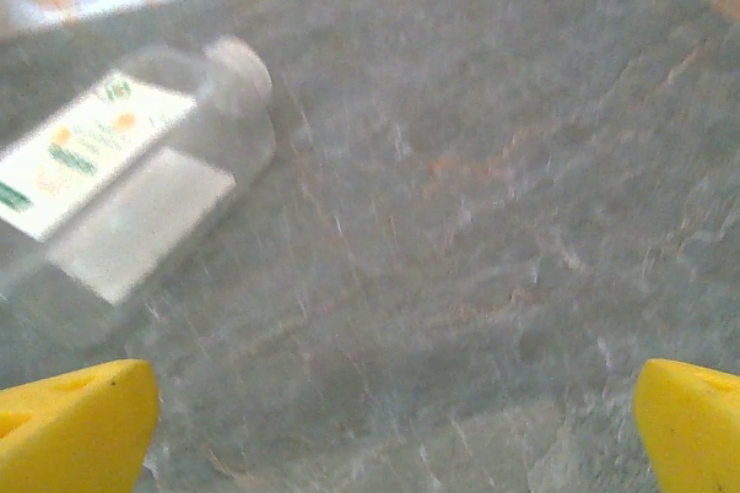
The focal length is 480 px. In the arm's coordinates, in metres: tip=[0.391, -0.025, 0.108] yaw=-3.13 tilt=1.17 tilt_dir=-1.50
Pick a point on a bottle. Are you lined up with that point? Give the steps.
Bottle: at (109, 190)
Going straight down, the gripper lands at: (433, 477)
Offset right in the picture ≈ -0.121 m
Offset up in the picture ≈ 0.095 m
Picture right, in the arm's axes = (cos(yaw), sin(yaw)) = (cos(-3.13), sin(-3.13)) = (-1.000, -0.012)
Picture up, in the arm's axes = (-sin(yaw), cos(yaw)) = (0.012, -1.000)
Move = offset right * picture right + offset up * picture up = -0.121 * (-1.000, -0.012) + 0.095 * (0.012, -1.000) = (0.122, -0.094) m
New position = tip + move = (0.391, -0.025) + (0.122, -0.094) = (0.513, -0.119) m
Length of the move = sqrt(0.122^2 + (-0.094)^2) = 0.154 m
Lined up (within 0.02 m)? 0.154 >= 0.02, so no
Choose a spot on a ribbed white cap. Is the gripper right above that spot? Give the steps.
Ribbed white cap: at (230, 52)
Going straight down, the gripper lands at: (433, 477)
Offset right in the picture ≈ -0.095 m
Offset up in the picture ≈ 0.196 m
Picture right, in the arm's axes = (cos(yaw), sin(yaw)) = (cos(-3.13), sin(-3.13)) = (-1.000, -0.012)
Picture up, in the arm's axes = (-sin(yaw), cos(yaw)) = (0.012, -1.000)
Move = offset right * picture right + offset up * picture up = -0.095 * (-1.000, -0.012) + 0.196 * (0.012, -1.000) = (0.097, -0.195) m
New position = tip + move = (0.391, -0.025) + (0.097, -0.195) = (0.488, -0.220) m
Length of the move = sqrt(0.097^2 + (-0.195)^2) = 0.218 m
Lined up (within 0.02 m)? 0.218 >= 0.02, so no
